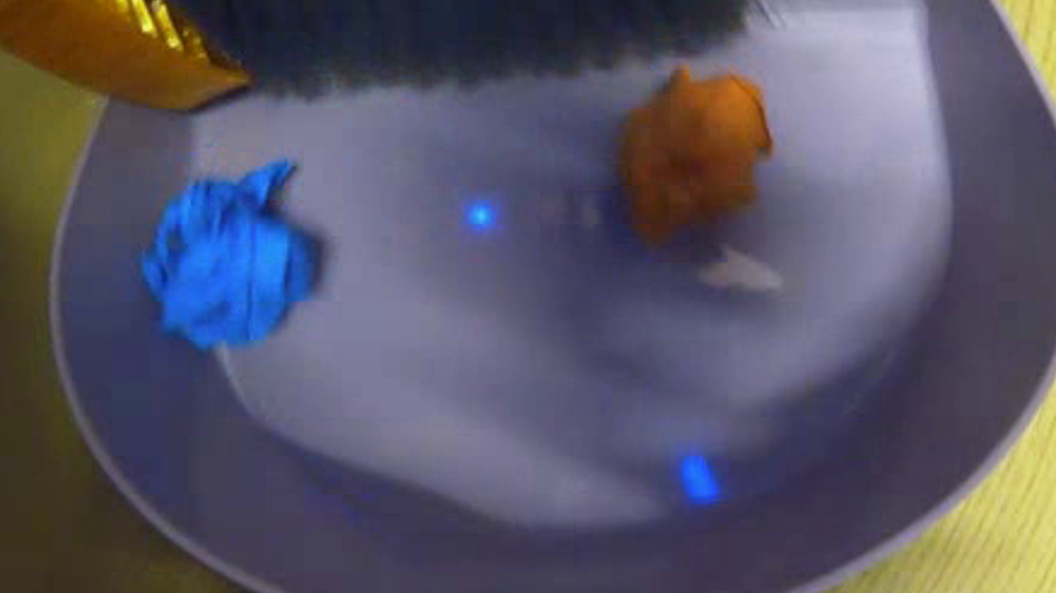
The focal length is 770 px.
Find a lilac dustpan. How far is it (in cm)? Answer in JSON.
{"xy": [560, 341], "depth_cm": 15.4}
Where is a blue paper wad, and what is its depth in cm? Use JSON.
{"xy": [227, 256], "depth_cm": 16.0}
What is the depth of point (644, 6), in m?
0.15
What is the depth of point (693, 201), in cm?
15.1
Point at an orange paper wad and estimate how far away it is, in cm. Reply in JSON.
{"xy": [693, 148], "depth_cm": 15.0}
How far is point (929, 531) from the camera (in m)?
0.12
